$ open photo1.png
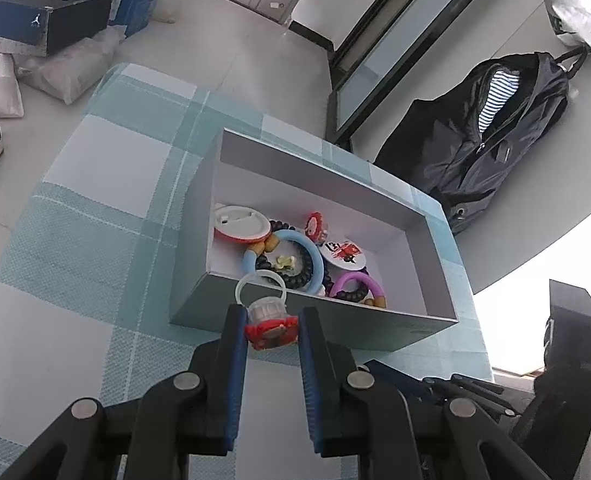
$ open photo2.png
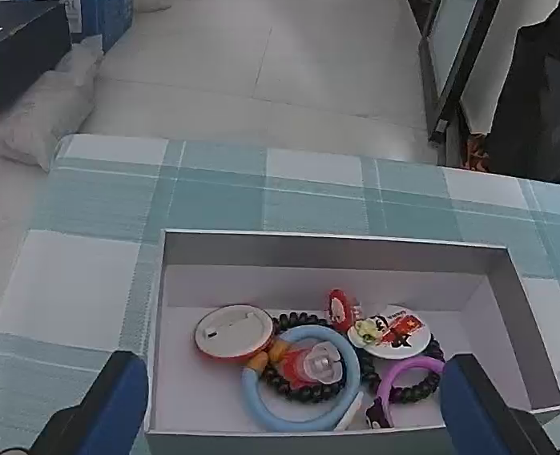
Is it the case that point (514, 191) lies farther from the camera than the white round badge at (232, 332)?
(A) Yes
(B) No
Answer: (A) Yes
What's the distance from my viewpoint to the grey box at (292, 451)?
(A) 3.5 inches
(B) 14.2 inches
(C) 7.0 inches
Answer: (C) 7.0 inches
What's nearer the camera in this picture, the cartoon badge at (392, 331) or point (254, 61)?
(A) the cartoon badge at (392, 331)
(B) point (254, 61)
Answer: (A) the cartoon badge at (392, 331)
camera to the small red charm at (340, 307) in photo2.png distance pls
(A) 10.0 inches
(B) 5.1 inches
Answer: (A) 10.0 inches
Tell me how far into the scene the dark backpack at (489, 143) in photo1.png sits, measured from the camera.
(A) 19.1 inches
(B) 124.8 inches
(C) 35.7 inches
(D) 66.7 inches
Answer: (A) 19.1 inches
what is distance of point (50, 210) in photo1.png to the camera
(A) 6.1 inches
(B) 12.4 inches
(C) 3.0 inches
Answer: (A) 6.1 inches
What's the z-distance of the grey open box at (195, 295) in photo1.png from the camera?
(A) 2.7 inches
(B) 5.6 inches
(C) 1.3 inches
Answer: (B) 5.6 inches
